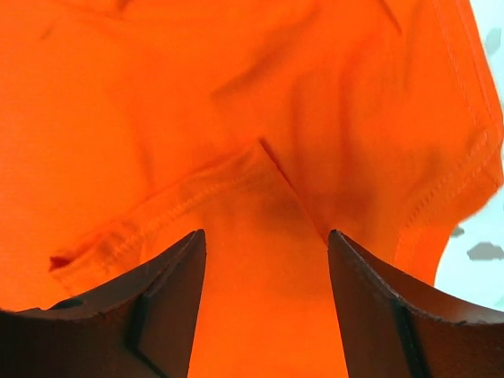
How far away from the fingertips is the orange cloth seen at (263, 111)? 6.5 centimeters.
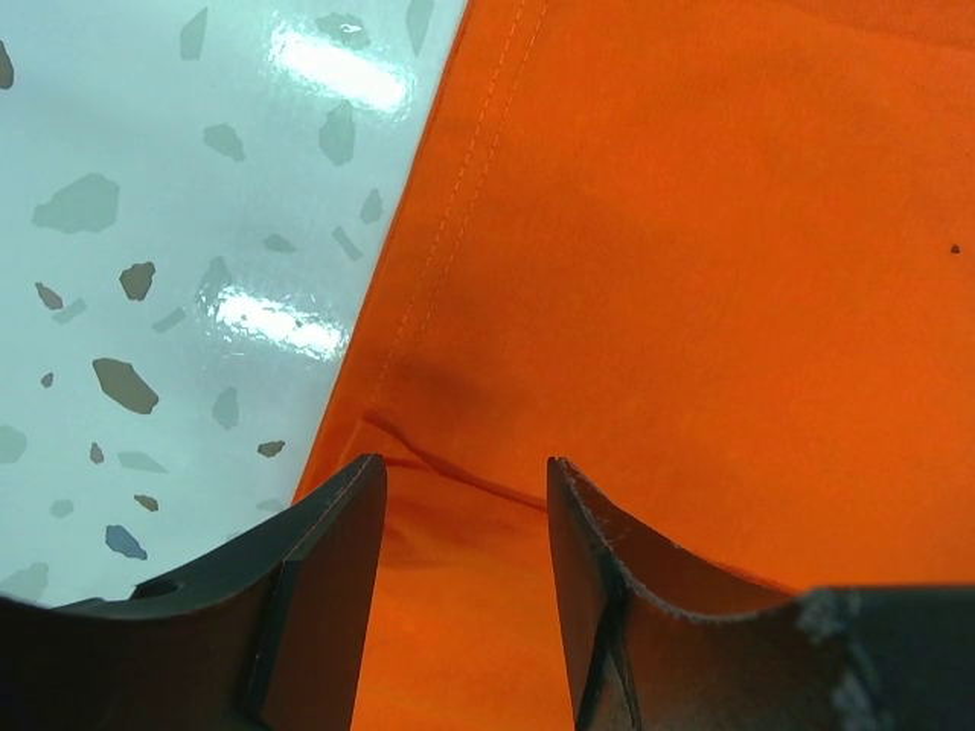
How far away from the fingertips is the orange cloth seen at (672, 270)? 9.0 centimeters.
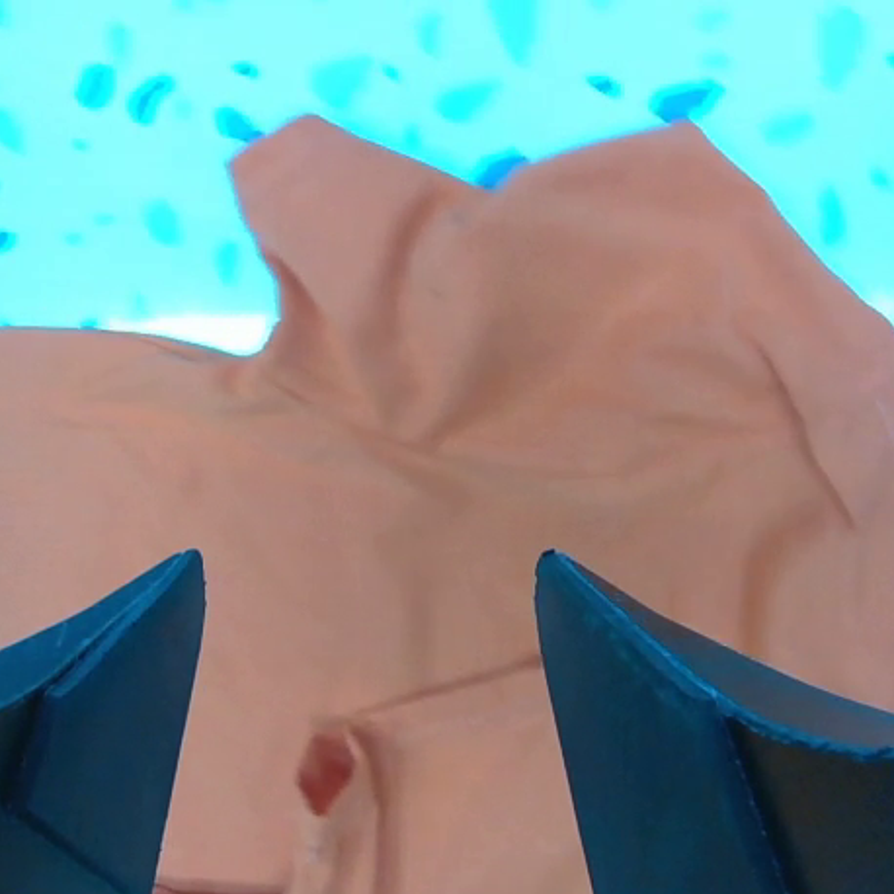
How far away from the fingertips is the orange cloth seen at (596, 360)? 12.8 centimeters.
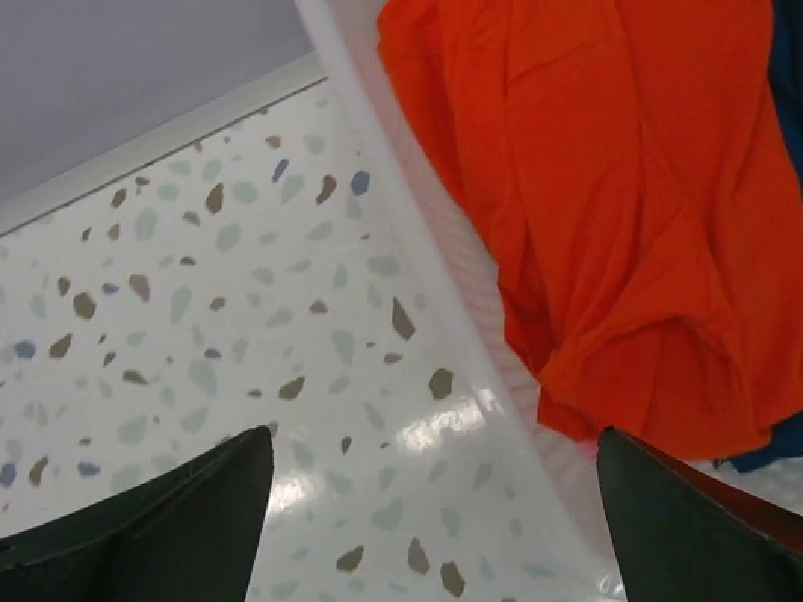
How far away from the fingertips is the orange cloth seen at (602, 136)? 19.3 centimeters.
